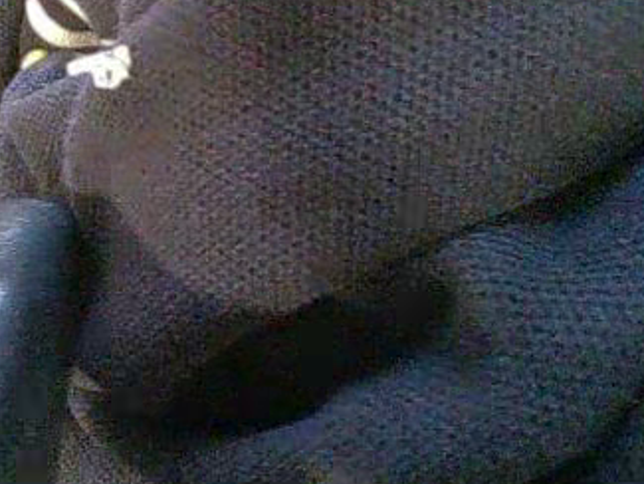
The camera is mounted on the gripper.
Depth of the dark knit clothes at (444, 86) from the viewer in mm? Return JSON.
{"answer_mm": 64}

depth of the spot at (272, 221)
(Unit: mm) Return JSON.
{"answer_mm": 69}

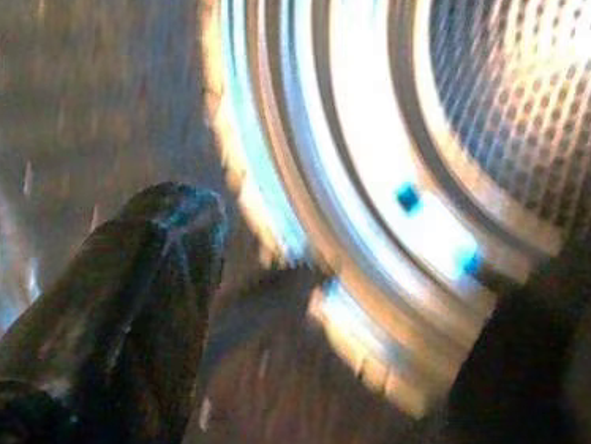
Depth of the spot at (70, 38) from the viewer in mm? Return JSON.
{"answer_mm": 409}

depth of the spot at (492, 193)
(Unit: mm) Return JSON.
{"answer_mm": 493}

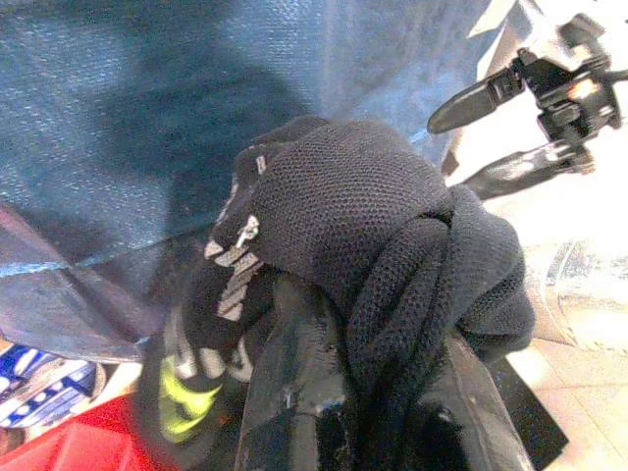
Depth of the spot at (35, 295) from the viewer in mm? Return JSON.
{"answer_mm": 320}

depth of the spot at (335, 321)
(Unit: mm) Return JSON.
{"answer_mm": 68}

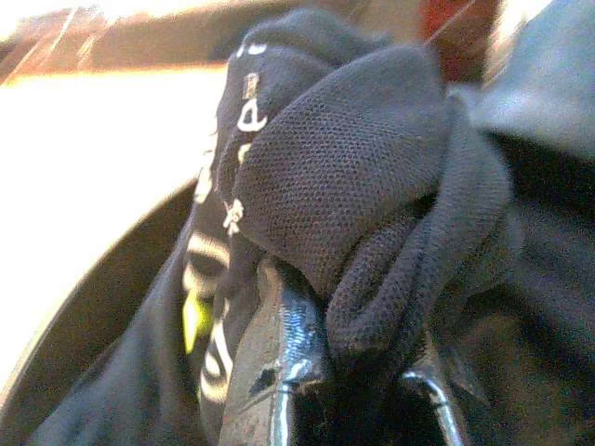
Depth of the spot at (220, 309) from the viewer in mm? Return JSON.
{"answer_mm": 117}

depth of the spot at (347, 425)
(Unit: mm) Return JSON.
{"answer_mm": 63}

